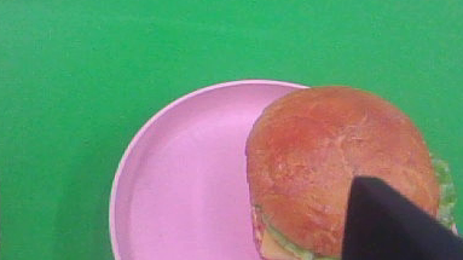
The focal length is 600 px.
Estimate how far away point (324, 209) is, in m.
0.303
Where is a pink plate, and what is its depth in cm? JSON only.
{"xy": [190, 237], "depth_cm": 37.3}
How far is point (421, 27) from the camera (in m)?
0.536
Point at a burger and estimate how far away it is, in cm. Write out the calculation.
Position in the image: (341, 180)
Endpoints: (255, 238), (417, 130)
Apparent span = √((417 - 255)² + (238 - 130)²) = 195 px
Actual span ≈ 10.9 cm
Depth = focal length × actual span / apparent span = 600 × 10.9 / 195 = 33.5 cm
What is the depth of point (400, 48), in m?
0.515
